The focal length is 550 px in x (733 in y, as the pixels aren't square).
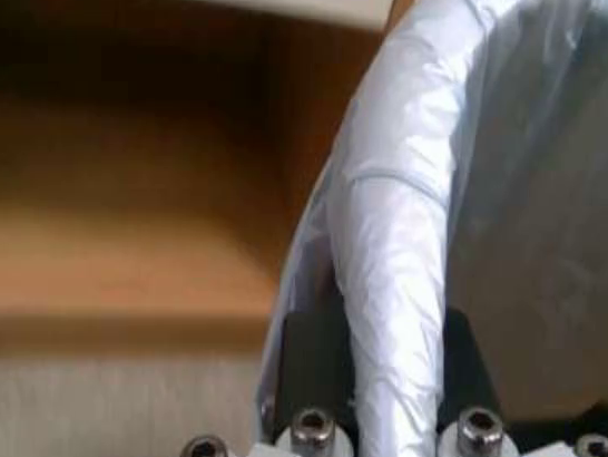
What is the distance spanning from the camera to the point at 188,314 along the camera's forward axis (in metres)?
0.442

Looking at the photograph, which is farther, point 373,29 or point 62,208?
point 62,208

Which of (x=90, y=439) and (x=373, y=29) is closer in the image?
(x=373, y=29)

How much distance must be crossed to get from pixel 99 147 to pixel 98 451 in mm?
209

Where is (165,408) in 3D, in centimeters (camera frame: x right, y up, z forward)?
(-11.9, -11.6, 46.3)

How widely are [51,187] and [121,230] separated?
0.066 metres

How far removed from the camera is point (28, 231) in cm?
44.2

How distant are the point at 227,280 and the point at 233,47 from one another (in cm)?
25.7

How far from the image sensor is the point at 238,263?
1.585 feet

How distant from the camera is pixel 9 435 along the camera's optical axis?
16.42 inches

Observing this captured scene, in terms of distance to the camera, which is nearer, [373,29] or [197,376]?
[373,29]

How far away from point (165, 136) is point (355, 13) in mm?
286

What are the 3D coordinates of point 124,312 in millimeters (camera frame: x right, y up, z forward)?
(-141, -50, 427)

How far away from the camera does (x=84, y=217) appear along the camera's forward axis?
1.528 feet

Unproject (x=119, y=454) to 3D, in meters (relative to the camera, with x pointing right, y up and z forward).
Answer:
(-0.148, -0.136, 0.431)

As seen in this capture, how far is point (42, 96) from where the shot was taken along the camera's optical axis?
1.740ft

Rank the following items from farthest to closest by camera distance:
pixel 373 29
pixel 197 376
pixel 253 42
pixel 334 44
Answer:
pixel 253 42
pixel 197 376
pixel 334 44
pixel 373 29

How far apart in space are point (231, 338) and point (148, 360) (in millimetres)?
75

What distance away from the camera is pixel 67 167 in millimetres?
490

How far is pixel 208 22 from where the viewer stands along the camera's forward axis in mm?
623

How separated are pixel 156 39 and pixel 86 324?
0.943ft

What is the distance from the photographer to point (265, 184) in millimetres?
547

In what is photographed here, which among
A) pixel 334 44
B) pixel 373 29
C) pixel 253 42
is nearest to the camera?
pixel 373 29
